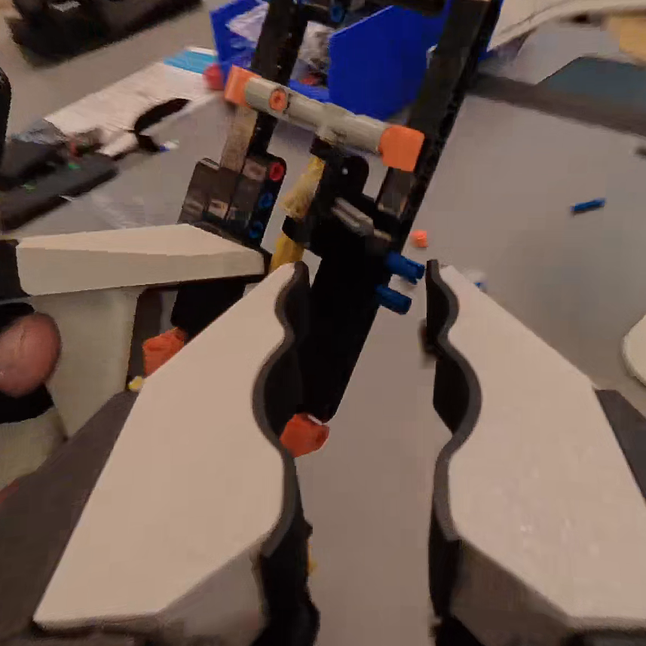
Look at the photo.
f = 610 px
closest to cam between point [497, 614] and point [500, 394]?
point [497, 614]
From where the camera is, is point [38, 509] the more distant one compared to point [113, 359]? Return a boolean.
false
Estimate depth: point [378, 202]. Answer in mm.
approx. 139 millimeters
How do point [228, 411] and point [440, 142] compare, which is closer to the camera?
point [228, 411]
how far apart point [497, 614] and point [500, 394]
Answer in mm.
approx. 33 millimeters
